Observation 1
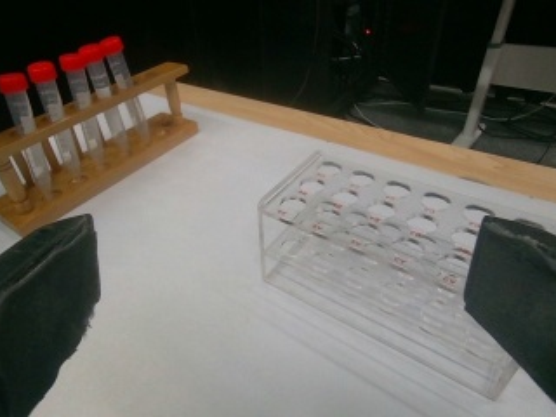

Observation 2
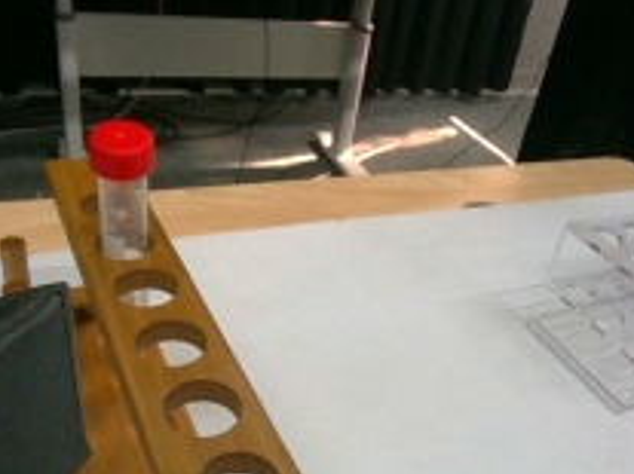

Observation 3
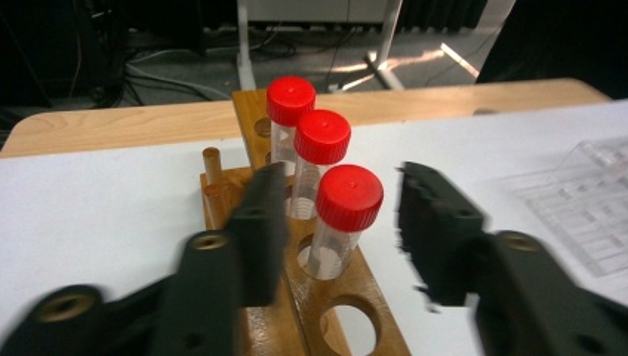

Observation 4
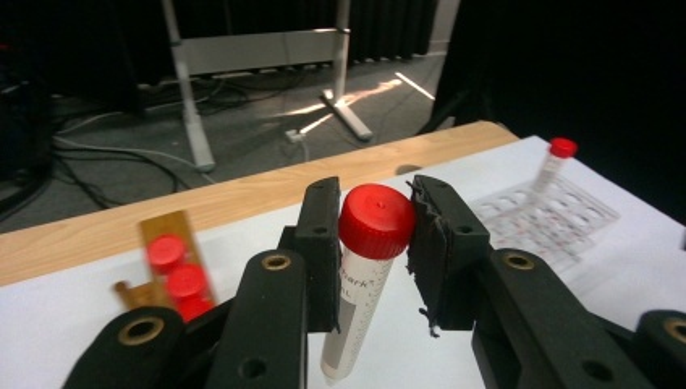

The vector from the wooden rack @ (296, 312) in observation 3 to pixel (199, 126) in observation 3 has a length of 0.3 m.
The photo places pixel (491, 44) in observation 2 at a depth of 2.6 m.
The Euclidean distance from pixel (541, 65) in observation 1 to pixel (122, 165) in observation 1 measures 1.6 m.
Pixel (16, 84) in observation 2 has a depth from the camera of 2.1 m.
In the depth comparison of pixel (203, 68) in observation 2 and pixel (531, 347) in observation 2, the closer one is pixel (531, 347) in observation 2.
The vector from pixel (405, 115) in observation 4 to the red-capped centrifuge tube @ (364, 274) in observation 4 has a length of 1.9 m.
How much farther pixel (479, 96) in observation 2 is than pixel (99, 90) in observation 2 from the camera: 0.6 m.
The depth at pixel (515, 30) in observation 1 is 1.6 m.
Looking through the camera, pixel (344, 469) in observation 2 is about 0.3 m away.
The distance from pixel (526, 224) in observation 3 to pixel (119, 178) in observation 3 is 0.3 m.
